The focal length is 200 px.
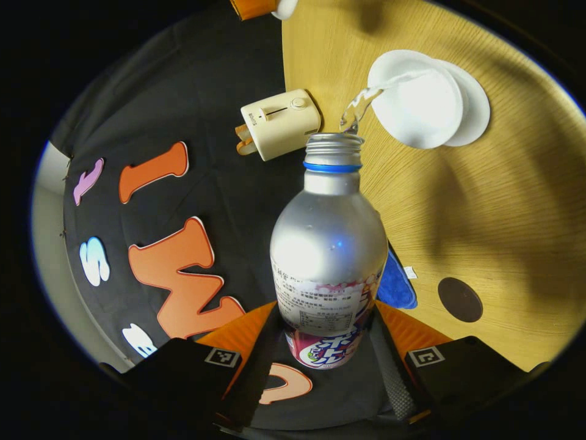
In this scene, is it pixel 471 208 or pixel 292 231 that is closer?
pixel 292 231

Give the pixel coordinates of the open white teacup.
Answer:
(415,101)

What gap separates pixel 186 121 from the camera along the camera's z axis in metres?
0.468

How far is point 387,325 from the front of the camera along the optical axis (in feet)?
0.297

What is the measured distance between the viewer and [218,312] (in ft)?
1.381

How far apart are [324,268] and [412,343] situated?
0.069 metres

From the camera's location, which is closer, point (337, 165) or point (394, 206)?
point (337, 165)

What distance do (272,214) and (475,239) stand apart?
446 millimetres

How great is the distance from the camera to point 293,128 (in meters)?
0.355

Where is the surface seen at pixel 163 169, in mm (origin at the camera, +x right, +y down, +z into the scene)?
(-401, -171, 483)

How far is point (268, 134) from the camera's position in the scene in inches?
13.89

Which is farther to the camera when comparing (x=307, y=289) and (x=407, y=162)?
(x=407, y=162)

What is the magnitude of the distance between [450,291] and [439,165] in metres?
0.197

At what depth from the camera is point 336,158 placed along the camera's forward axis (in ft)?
0.253

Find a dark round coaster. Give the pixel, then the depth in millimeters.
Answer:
(460, 299), 169 millimeters

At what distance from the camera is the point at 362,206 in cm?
8.5

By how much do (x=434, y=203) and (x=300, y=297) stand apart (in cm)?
18.4

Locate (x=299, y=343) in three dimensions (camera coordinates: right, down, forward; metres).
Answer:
(0.001, 0.095, 0.109)

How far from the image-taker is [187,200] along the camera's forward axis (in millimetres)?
493

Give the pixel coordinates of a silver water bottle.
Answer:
[328,244]
